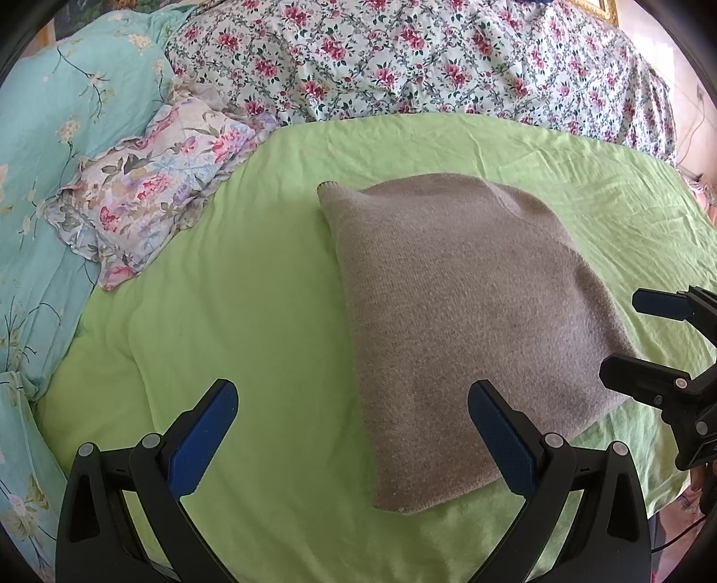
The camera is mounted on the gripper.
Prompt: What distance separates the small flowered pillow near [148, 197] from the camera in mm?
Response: approximately 333 mm

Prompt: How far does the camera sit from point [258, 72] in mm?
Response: approximately 400 mm

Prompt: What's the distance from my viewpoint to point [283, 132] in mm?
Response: approximately 471 mm

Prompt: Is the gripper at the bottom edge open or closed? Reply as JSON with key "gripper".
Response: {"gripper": "open"}

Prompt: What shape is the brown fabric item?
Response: It is roughly four-sided, with uneven, rounded edges.

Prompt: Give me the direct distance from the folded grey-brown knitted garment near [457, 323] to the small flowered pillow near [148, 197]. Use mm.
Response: approximately 463 mm

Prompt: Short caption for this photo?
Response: Robot grippers over a bed with folded cloth

